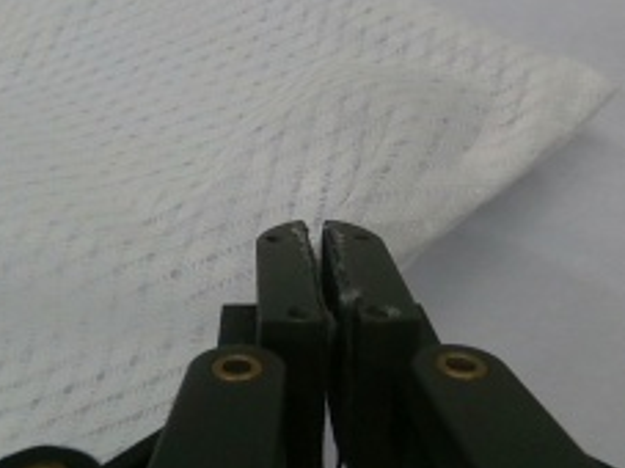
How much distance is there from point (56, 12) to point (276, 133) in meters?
0.101

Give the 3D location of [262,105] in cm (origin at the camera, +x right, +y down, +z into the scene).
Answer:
(-1.4, -3.5, 16.6)

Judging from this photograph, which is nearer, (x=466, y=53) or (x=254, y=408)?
(x=254, y=408)

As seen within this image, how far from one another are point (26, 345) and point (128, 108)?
0.076 m

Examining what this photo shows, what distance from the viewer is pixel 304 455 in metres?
0.078

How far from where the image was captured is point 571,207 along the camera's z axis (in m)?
0.141

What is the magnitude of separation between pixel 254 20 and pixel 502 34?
70mm

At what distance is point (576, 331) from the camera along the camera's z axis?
0.421 feet

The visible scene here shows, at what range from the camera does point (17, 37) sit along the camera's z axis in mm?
197

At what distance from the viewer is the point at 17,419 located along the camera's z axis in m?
0.127

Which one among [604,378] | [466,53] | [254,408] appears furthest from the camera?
[466,53]

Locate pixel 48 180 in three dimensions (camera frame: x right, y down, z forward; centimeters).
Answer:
(-7.5, -1.5, 16.7)

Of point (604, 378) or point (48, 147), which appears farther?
point (48, 147)

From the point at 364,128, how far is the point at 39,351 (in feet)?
0.302

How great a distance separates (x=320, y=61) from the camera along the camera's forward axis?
0.546 ft

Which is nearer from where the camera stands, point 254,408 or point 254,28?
point 254,408

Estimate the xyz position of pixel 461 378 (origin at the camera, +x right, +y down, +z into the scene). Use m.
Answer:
(0.017, 0.017, 0.070)

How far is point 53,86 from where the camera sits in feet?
0.607

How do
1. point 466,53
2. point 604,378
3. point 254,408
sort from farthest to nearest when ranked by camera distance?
point 466,53 > point 604,378 > point 254,408

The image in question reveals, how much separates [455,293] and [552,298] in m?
0.020

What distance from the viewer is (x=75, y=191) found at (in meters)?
0.163

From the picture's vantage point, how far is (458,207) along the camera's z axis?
131mm

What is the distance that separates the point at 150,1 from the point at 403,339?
0.158m
